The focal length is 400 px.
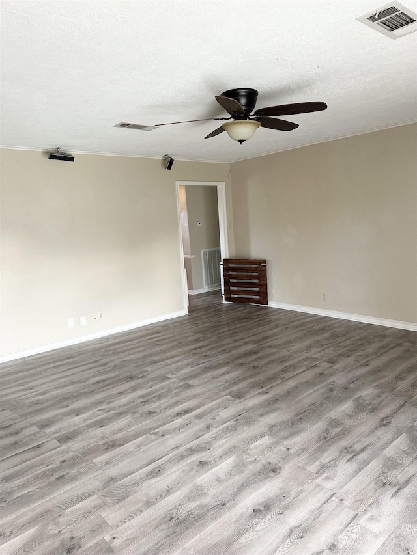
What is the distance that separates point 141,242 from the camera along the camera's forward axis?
19.5ft

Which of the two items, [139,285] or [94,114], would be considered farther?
[139,285]

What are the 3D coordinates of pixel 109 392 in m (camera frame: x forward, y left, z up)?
(3.76, 0.93, -1.08)

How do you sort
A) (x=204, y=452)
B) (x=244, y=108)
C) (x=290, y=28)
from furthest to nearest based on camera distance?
(x=244, y=108) → (x=204, y=452) → (x=290, y=28)

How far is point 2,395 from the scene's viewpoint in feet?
12.6

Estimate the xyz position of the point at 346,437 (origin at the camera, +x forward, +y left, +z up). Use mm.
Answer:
(2723, -941, -1089)

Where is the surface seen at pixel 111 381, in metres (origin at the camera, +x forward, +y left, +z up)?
(4.01, 0.97, -1.04)

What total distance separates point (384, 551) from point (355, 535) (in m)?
0.14

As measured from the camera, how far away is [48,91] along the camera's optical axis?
9.64 feet

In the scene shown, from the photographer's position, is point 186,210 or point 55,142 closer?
point 55,142

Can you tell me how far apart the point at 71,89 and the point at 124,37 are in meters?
0.92

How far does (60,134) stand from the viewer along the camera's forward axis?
4266 millimetres

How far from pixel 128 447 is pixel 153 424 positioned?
0.34m

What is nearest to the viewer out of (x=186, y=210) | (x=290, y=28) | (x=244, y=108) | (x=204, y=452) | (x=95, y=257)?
(x=290, y=28)

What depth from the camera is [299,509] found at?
2.10 m

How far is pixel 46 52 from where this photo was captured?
2309 mm

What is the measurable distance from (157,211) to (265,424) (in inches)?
156

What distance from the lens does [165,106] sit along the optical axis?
3.46 metres

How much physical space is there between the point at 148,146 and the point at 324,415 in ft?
12.6

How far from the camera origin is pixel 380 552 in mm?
1792

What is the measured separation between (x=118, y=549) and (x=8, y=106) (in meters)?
3.20

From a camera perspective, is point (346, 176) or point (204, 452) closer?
point (204, 452)

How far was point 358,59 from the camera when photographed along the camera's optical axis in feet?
8.88
